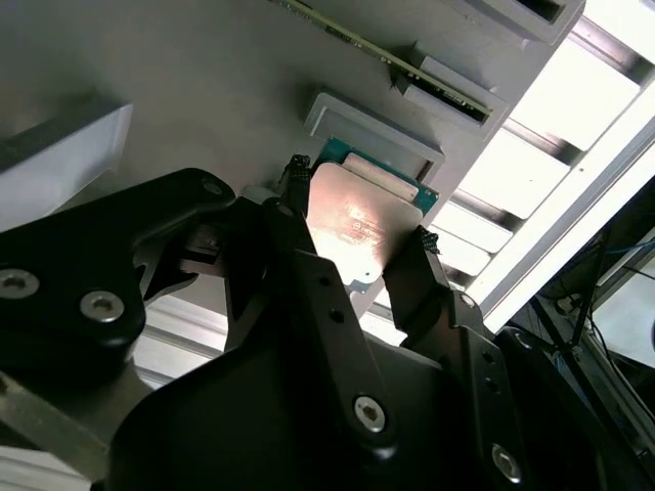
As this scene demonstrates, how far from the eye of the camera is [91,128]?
147mm

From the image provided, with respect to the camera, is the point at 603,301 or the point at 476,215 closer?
the point at 476,215

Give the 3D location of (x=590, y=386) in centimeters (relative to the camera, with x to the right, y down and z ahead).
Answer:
(56.3, 30.4, 85.6)

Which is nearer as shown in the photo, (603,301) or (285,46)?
(285,46)

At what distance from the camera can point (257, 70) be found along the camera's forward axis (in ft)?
0.52

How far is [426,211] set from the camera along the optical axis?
14.5 centimetres

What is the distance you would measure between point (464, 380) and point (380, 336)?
0.17 metres

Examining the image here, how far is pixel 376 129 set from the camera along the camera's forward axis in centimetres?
15.9

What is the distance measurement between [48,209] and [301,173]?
8.9 cm

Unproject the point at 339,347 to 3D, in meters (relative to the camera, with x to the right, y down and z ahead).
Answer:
(0.002, 0.018, 0.072)

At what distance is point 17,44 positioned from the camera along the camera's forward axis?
0.16 meters

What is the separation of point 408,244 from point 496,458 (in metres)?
0.09

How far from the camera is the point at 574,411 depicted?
91mm

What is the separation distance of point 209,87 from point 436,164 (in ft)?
0.32

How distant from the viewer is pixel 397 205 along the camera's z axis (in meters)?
0.14

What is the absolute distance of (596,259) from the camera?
1.01 metres

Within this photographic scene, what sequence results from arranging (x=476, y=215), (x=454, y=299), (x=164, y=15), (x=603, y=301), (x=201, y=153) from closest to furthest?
(x=454, y=299), (x=164, y=15), (x=201, y=153), (x=476, y=215), (x=603, y=301)

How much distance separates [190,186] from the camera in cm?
10.2

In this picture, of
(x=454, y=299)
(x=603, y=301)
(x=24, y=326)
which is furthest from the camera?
(x=603, y=301)

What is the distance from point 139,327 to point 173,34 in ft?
0.43

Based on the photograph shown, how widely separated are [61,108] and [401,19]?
14.3 centimetres

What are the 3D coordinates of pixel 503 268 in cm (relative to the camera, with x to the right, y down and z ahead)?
(9.5, 1.3, 21.7)

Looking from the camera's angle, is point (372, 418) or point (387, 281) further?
point (387, 281)
